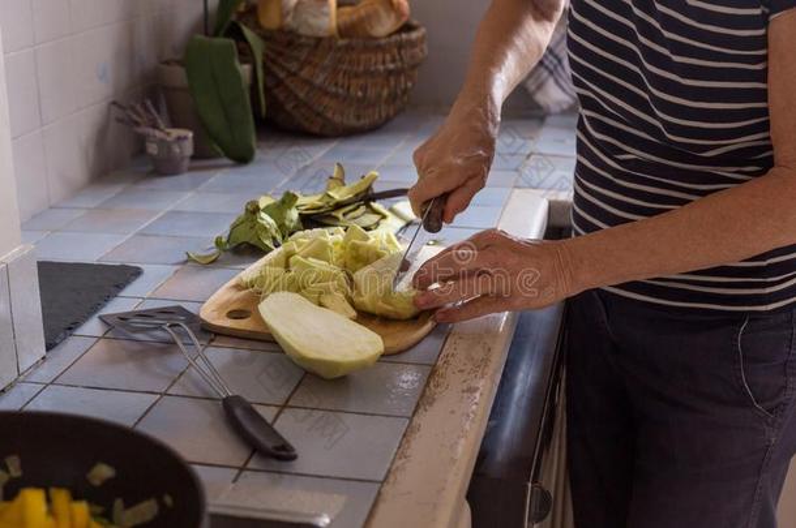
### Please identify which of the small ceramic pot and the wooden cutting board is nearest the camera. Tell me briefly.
The wooden cutting board, by the look of it.

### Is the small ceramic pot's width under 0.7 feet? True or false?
true

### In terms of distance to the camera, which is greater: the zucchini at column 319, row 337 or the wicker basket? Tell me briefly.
Probably the wicker basket.

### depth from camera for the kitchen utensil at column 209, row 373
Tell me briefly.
7.4 feet or so.

